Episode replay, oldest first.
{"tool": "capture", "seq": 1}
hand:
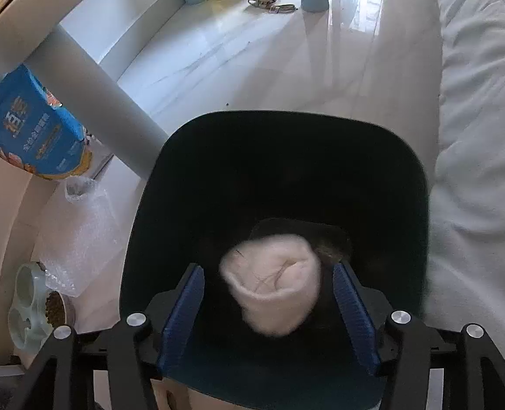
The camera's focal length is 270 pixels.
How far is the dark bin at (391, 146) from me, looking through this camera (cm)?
18.4
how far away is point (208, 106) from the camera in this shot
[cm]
58.7
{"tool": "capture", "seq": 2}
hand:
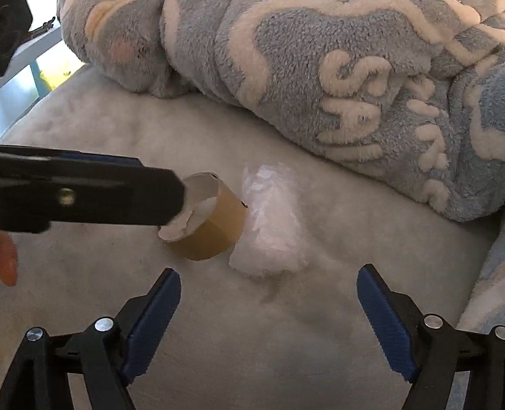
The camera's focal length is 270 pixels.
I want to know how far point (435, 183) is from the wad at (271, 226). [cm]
13.4
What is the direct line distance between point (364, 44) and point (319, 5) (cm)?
4.4
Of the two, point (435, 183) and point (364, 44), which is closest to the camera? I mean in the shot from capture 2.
point (364, 44)
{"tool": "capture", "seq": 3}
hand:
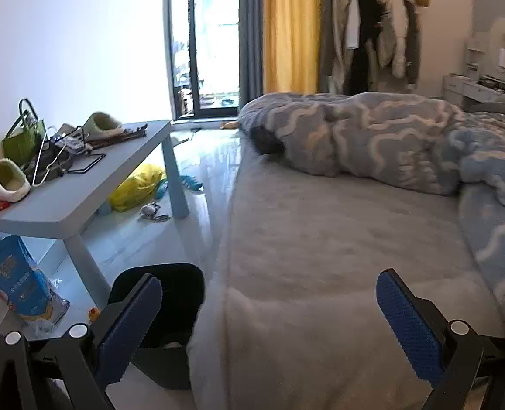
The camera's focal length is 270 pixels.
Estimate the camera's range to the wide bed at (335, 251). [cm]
36.7
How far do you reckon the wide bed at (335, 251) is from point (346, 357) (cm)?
16.2
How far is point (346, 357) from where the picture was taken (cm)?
23.9
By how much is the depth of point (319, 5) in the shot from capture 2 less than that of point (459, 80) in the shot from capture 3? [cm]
154.4
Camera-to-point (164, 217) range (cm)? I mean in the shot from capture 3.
125.2
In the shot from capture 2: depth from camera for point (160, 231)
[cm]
13.6
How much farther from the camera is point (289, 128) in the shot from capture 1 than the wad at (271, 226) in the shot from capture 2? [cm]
8.5
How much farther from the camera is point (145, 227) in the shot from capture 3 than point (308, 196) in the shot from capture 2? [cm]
101.1
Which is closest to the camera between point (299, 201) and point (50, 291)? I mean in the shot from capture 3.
point (299, 201)
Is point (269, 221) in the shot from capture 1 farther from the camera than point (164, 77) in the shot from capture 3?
no
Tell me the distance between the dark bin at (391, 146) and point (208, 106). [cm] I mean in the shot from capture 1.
49.1
